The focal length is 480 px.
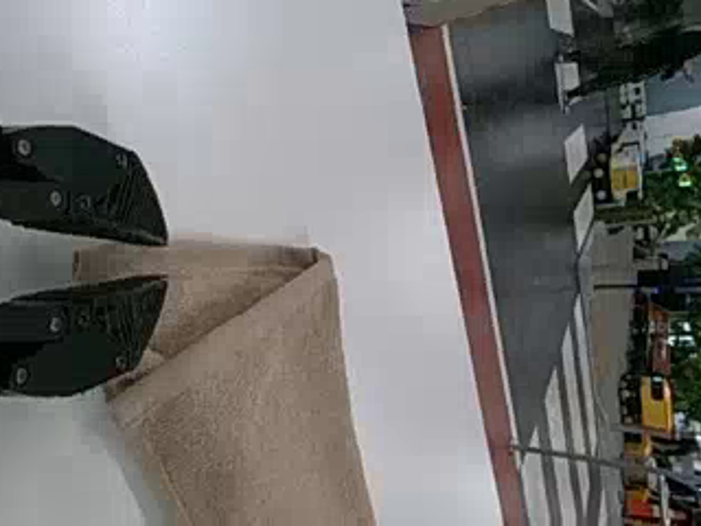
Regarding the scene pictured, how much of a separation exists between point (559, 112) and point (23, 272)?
21.970ft

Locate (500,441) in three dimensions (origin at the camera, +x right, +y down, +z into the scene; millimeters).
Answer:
(1035, 1240, 3341)

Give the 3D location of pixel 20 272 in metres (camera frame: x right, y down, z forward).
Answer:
(-0.143, 0.004, 0.197)

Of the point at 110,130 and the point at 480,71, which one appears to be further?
the point at 480,71

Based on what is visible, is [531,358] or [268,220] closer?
[268,220]

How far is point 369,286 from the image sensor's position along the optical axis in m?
0.409

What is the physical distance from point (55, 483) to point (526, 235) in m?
4.443

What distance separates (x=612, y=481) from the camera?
736.3 cm

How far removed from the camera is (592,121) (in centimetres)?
863.9

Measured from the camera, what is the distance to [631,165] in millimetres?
7875

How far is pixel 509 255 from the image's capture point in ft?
12.430

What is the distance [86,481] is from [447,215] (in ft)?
8.775

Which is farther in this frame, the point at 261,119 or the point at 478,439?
the point at 478,439

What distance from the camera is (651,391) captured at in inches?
327.52

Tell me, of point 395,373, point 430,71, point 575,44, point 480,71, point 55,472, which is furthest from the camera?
point 575,44

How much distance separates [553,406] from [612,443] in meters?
3.860

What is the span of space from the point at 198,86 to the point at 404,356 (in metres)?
0.294

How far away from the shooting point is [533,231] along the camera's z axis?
177.73 inches

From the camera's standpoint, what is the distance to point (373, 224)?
416 millimetres

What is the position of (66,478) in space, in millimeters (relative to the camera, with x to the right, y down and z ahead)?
(-133, 101, 214)

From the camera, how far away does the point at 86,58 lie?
8.78 inches

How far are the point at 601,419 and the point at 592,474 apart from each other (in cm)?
96.6

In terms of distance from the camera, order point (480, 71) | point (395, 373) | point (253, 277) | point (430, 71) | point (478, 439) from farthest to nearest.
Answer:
1. point (480, 71)
2. point (430, 71)
3. point (478, 439)
4. point (395, 373)
5. point (253, 277)
